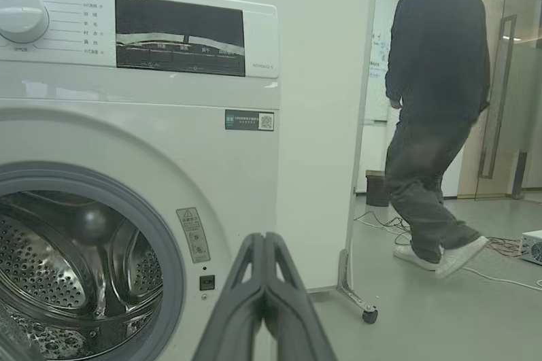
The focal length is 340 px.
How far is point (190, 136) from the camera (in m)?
0.40
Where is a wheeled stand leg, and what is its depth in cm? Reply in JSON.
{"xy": [344, 285], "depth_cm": 135.6}
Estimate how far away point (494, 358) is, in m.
1.05
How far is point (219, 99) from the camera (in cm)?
40.5
